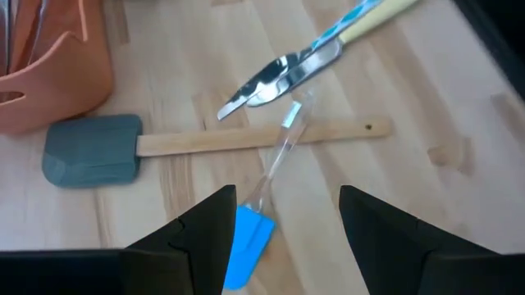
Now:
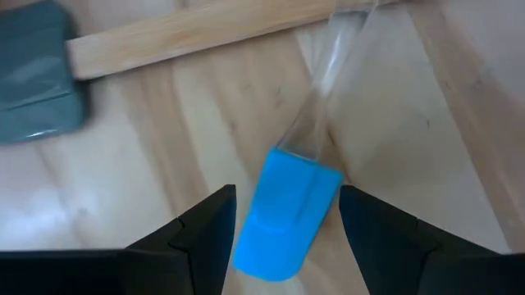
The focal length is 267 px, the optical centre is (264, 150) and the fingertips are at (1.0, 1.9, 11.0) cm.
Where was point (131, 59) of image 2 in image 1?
[170, 149]
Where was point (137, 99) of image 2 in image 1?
[167, 171]
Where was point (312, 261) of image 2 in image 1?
[256, 278]
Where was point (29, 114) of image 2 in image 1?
[104, 170]
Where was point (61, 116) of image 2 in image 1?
[123, 174]
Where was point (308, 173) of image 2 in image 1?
[257, 218]
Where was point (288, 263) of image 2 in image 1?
[240, 276]
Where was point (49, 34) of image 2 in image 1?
[129, 130]
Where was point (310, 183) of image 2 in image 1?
[258, 223]
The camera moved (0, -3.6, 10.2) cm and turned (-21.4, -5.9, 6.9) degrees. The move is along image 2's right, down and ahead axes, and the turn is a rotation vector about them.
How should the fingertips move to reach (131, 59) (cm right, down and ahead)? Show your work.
Match in image 1: (170, 149)
Lens distortion: small
Corrected for the turn = (170, 149) rotated by (21.4, 5.9, -6.9) degrees = (189, 57)
Disparity in x = 189 − 131 = 58 px
Pixels from centre = 189 − 264 = -75 px
Depth = (focal length × move right − pixels from centre × move ahead) ÷ disparity = (267 × 0 − (-75) × 10.2) ÷ 58 = (0 − (-765)) ÷ 58 = 765 ÷ 58 = 13.2 cm
Right of the camera = (x − centre x) × depth ÷ focal length = (131 − 264) × 13.2 ÷ 267 = -6.6 cm
Down from the camera = (y − centre y) × depth ÷ focal length = (59 − 150) × 13.2 ÷ 267 = -4.5 cm
Offset = (right, down, depth) − fingertips = (-6.6, -4.5, 13.2) − (1.0, 1.9, 11.0) = (-7.6, -6.4, 2.2) cm
Between the fingers? no
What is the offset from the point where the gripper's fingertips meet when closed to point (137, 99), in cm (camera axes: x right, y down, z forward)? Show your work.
Match in image 1: (167, 171)
Lens distortion: small
Corrected for the turn = (167, 171) rotated by (21.4, 5.9, -6.9) degrees = (192, 80)
Disparity in x = 192 − 137 = 55 px
Pixels from centre = 192 − 264 = -72 px
Depth = (focal length × move right − pixels from centre × move ahead) ÷ disparity = (267 × 0 − (-72) × 10.2) ÷ 55 = (0 − (-734.4)) ÷ 55 = 734.4 ÷ 55 = 13.4 cm
Right of the camera = (x − centre x) × depth ÷ focal length = (137 − 264) × 13.4 ÷ 267 = -6.4 cm
Down from the camera = (y − centre y) × depth ÷ focal length = (99 − 150) × 13.4 ÷ 267 = -2.6 cm
Offset = (right, down, depth) − fingertips = (-6.4, -2.6, 13.4) − (1.0, 1.9, 11.0) = (-7.4, -4.5, 2.4) cm
Between the fingers? no
